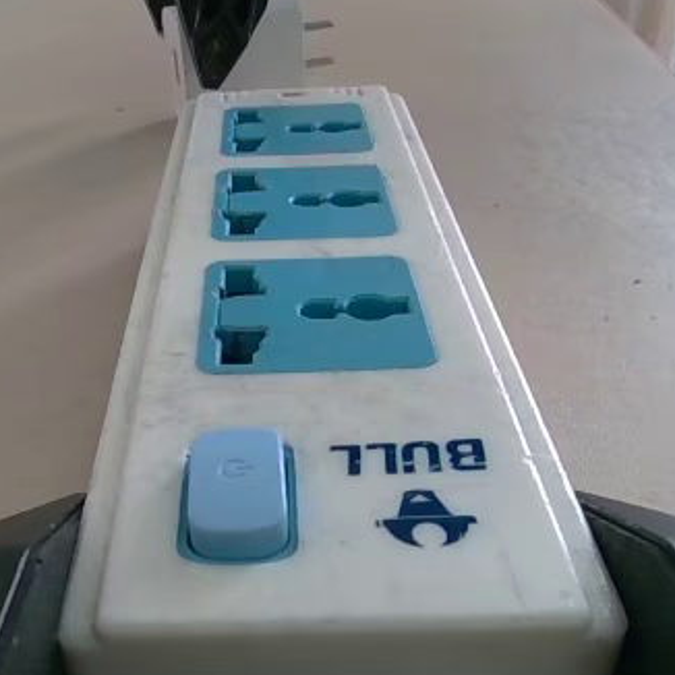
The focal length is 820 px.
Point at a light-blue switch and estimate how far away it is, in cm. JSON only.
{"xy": [237, 497], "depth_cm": 8.6}
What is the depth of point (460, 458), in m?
0.093
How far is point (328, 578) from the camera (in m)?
0.081
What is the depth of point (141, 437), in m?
0.100
